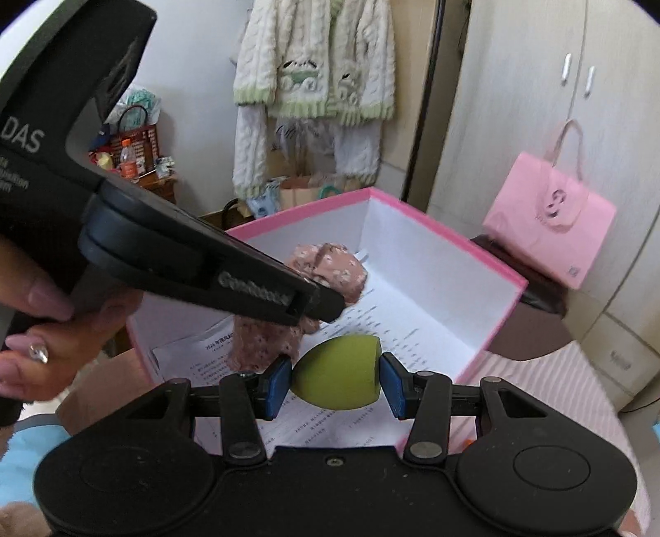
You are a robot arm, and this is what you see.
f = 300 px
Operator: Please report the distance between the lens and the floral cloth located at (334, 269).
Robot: From the viewpoint of this photo, the floral cloth located at (334, 269) is 182mm away.
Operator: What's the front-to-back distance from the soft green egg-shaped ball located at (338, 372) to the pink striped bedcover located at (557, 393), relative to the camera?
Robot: The distance from the camera to the pink striped bedcover located at (557, 393) minus the distance to the soft green egg-shaped ball located at (338, 372) comes out to 167mm.
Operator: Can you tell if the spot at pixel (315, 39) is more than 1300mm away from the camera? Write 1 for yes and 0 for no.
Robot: 0
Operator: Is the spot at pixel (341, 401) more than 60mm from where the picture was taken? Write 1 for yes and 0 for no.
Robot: 1
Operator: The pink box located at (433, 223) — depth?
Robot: The range from the camera to the pink box located at (433, 223) is 305mm.
